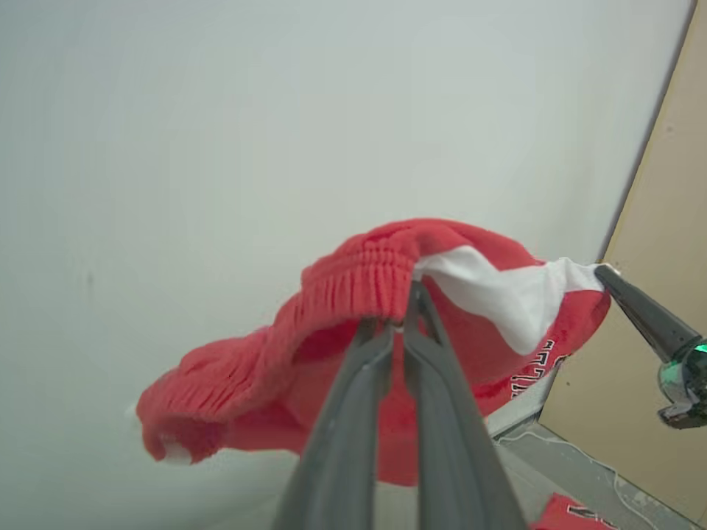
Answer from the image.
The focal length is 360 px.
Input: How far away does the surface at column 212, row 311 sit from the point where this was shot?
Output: Roughly 17.3 inches.
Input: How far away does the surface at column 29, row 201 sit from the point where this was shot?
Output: Roughly 12.4 inches.
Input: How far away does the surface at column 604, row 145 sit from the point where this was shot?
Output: Roughly 34.3 inches.
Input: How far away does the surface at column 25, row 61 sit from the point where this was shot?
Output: Roughly 11.1 inches.
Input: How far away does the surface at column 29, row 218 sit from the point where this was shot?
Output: Roughly 12.6 inches.
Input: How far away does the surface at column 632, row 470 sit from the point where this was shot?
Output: Roughly 39.3 inches.
